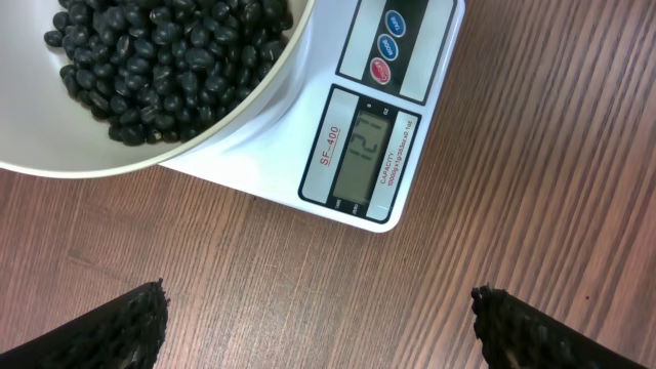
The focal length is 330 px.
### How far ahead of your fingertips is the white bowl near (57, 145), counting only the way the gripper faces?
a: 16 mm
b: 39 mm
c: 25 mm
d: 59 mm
d

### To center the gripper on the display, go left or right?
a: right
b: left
a

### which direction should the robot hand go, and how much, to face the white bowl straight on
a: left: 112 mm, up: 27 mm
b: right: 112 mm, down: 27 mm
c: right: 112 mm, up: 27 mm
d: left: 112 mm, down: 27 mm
a

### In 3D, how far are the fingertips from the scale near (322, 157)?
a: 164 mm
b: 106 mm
b

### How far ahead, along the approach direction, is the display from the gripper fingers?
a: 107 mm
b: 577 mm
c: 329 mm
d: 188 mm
a

